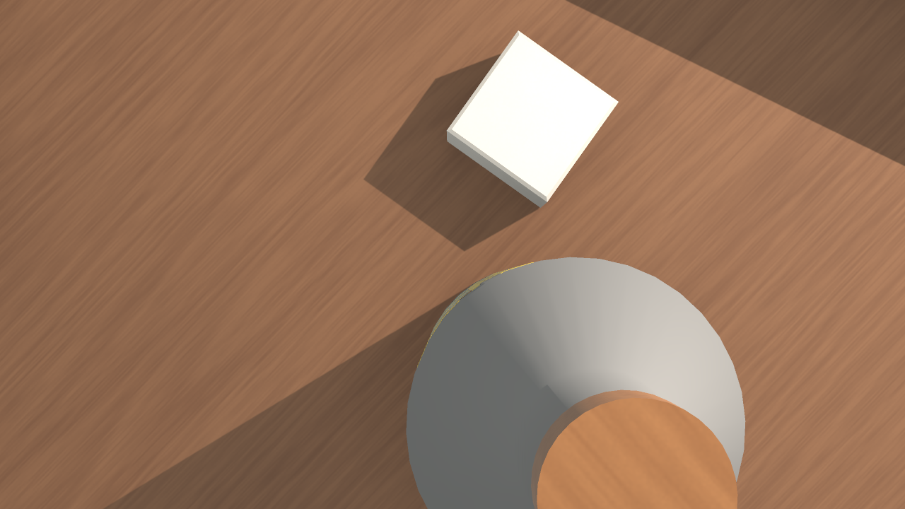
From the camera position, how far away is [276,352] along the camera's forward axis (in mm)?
531

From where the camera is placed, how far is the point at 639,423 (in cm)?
23.0

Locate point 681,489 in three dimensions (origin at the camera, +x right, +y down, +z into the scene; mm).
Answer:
(34, 35, 230)

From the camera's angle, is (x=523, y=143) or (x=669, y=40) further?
(x=669, y=40)

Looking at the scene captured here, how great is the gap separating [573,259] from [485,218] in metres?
0.19

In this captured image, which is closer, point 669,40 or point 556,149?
point 556,149

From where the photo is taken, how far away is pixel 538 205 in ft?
1.73

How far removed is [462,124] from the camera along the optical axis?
0.49 metres

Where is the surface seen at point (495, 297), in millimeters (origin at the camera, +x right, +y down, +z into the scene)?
(9, 9, 337)

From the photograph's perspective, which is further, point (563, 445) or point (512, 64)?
point (512, 64)

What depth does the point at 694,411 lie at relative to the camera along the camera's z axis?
0.31 meters

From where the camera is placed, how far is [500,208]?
53.2 cm

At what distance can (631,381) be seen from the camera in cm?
27.6

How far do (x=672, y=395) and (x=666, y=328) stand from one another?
0.088ft

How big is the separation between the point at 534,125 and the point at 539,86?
13mm

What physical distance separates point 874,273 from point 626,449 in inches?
12.80

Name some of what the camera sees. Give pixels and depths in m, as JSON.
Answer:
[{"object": "block", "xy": [530, 119], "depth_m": 0.493}]

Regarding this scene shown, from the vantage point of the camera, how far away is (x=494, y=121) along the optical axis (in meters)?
0.49
